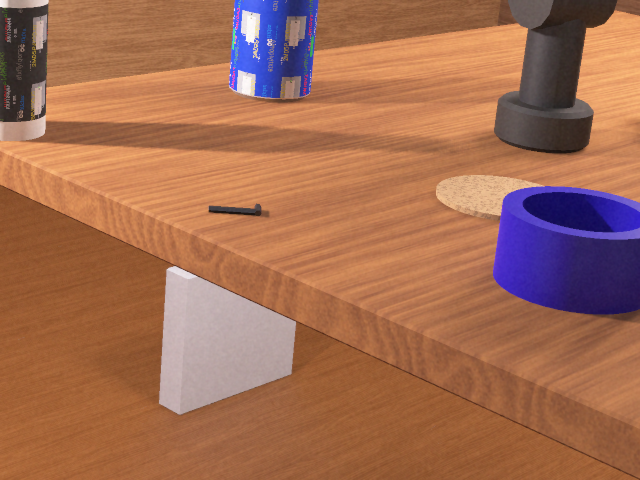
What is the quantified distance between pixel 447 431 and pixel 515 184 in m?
1.530

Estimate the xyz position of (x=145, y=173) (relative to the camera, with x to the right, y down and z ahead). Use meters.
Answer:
(-0.127, -0.048, 1.034)

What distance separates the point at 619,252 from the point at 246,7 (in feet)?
1.681

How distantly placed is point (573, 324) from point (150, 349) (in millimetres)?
2003

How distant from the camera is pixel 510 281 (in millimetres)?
871

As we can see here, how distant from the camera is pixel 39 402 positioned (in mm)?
2519

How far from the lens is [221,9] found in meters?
3.961

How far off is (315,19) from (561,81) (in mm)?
229

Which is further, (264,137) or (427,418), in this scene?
(427,418)

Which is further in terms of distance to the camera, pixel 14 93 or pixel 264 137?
pixel 264 137

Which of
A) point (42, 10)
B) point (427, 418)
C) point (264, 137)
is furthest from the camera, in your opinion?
point (427, 418)

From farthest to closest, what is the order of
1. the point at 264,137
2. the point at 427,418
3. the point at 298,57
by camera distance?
the point at 427,418 > the point at 298,57 > the point at 264,137

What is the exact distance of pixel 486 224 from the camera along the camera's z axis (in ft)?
3.259

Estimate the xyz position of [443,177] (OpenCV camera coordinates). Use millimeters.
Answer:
(95, -48, 1091)

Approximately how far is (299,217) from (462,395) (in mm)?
226

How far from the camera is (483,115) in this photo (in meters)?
1.286

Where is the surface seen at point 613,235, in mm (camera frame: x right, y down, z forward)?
(174, -3, 843)

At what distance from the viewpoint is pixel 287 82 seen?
125.6 centimetres

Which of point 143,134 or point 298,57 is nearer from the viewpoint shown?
point 143,134

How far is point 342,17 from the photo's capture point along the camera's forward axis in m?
4.284

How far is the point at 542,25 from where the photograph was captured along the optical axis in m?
1.154

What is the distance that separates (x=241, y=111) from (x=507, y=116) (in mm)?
227

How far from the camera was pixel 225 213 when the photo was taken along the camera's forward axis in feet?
3.167
